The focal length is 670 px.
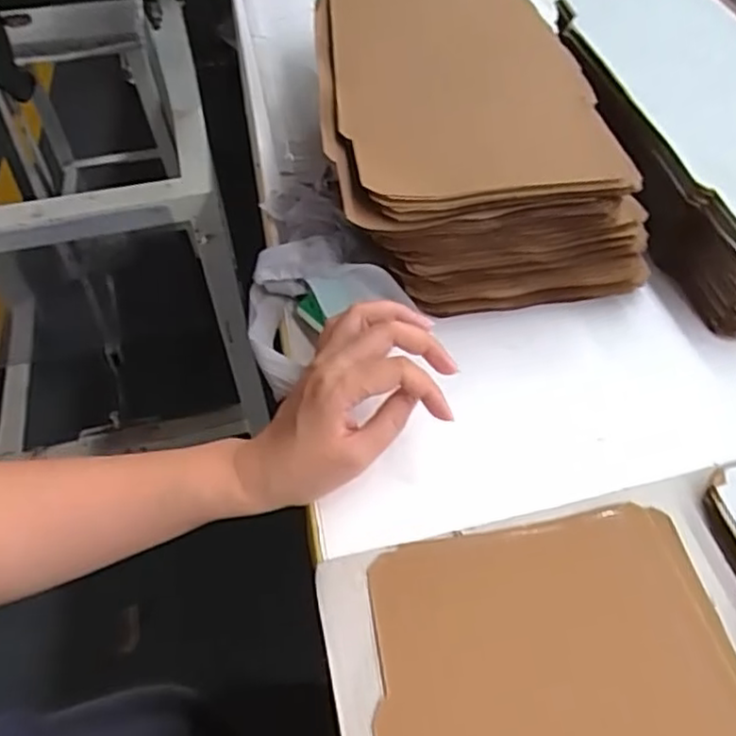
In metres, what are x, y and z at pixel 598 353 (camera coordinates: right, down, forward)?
(0.186, -0.013, 0.533)

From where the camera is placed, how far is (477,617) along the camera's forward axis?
14.90 inches

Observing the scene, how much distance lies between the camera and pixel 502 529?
419 mm

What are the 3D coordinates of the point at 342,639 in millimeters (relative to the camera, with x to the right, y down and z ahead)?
(-12, 140, 378)

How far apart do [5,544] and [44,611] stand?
767 mm

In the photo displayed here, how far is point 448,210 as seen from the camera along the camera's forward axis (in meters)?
0.434

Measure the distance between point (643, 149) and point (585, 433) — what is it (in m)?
0.241

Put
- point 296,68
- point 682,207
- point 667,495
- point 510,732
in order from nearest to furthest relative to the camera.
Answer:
point 510,732 → point 667,495 → point 682,207 → point 296,68

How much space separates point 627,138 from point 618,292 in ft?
0.492

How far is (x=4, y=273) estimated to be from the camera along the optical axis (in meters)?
1.273

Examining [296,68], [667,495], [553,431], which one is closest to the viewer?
[667,495]

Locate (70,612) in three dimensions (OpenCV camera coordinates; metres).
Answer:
(-0.432, 0.349, 1.068)

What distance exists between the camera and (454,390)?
0.574 meters

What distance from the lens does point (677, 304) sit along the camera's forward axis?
0.518 m

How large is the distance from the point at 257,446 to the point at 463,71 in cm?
43.7

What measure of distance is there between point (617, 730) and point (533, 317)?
280 mm

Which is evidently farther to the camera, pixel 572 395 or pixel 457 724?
pixel 572 395

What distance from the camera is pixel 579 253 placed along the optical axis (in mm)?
483

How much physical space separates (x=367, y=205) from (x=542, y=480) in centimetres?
27.8

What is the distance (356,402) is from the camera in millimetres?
400

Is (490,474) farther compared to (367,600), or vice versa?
(490,474)

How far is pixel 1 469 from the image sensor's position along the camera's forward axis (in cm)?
40.2

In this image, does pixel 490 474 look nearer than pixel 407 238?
No
